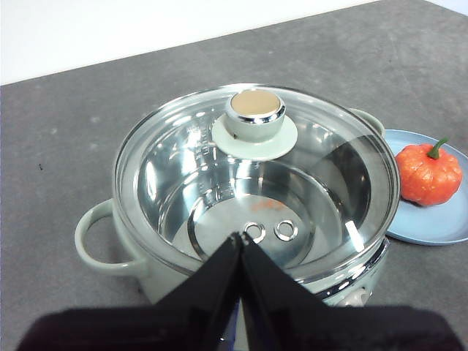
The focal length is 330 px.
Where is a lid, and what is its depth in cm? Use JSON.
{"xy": [316, 201], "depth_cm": 36.2}
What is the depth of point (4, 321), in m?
0.333
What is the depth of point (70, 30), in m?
0.638
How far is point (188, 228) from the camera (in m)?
0.368
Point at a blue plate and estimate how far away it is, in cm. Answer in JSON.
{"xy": [437, 224], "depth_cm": 40.0}
